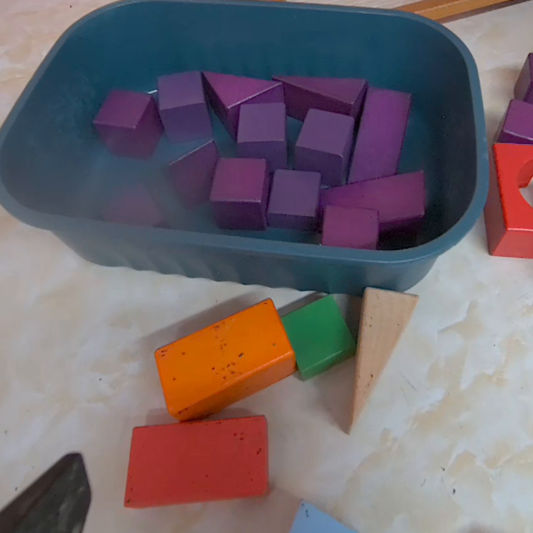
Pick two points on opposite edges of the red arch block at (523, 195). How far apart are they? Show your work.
Real span ≈ 6.3 cm
Endpoints: (520, 258), (526, 145)
Span in the image = √((526 − 520)² + (258 − 145)²) = 113 px
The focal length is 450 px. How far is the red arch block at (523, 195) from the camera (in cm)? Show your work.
Distance = focal length × real span / span in the image = 450 × 6.3 / 113 = 25.1 cm
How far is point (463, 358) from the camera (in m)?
0.227
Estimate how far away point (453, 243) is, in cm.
18.8
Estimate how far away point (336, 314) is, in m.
0.225
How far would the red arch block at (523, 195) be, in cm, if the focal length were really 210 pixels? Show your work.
Distance = focal length × real span / span in the image = 210 × 6.3 / 113 = 11.7 cm
